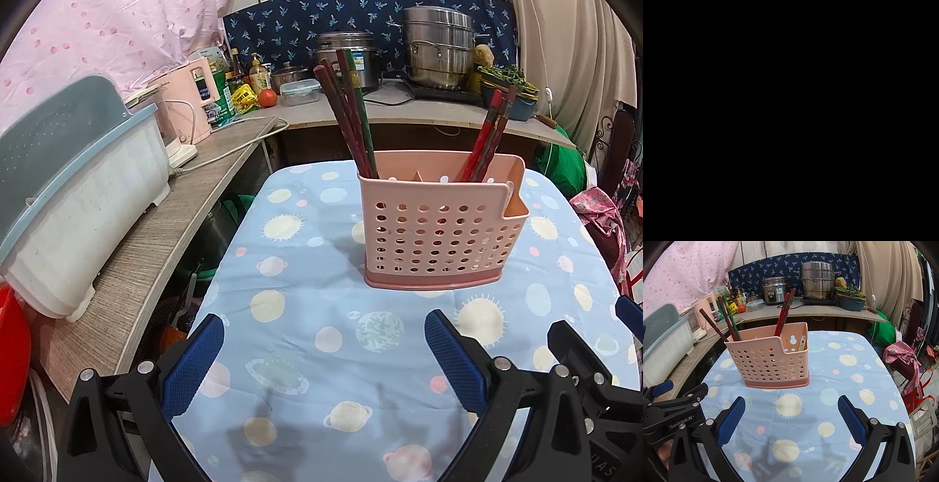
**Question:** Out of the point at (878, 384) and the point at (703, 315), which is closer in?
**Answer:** The point at (703, 315).

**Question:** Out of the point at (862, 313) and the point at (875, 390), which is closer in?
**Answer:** The point at (875, 390).

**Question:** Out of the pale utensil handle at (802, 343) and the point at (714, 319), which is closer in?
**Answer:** The pale utensil handle at (802, 343).

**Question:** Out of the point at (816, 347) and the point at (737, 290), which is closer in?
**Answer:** The point at (816, 347).

